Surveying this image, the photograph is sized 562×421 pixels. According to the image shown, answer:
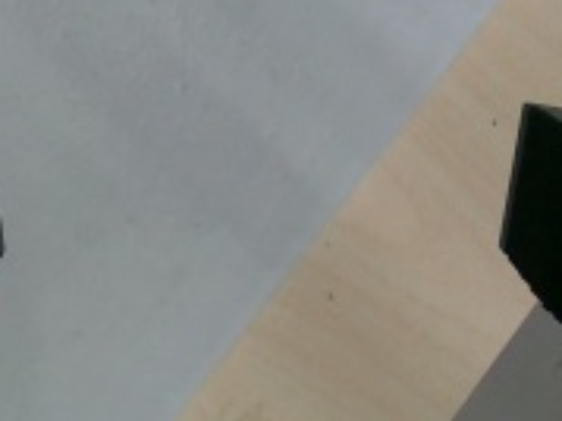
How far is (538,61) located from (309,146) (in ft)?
0.428

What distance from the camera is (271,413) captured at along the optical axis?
1.072 feet

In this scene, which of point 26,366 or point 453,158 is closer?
point 26,366

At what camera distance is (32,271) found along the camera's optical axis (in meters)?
0.272

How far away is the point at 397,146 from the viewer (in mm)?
330

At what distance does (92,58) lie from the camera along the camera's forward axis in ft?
0.880

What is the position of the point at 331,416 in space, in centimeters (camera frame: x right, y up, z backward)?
(2.2, -9.5, -33.6)

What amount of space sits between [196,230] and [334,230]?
69 millimetres

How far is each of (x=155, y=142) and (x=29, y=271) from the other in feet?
0.242

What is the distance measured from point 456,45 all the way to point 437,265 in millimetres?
104

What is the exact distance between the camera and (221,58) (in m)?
0.284

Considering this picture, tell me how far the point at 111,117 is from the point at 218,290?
0.284 ft

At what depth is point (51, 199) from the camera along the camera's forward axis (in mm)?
271

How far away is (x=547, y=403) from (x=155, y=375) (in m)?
1.090

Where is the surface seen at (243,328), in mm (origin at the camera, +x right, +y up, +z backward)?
(-17, -50, -302)

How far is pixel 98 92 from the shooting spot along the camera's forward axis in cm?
27.1

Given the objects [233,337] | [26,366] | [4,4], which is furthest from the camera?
[233,337]

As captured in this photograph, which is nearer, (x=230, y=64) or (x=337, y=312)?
(x=230, y=64)

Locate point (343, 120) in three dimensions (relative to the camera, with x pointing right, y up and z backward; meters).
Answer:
(0.027, 0.040, -0.304)

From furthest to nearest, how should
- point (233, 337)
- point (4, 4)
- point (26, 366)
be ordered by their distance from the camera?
point (233, 337) > point (26, 366) > point (4, 4)

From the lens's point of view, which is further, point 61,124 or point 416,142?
point 416,142

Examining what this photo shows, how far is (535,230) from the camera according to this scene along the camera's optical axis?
0.105 meters

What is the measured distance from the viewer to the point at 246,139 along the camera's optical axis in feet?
0.959
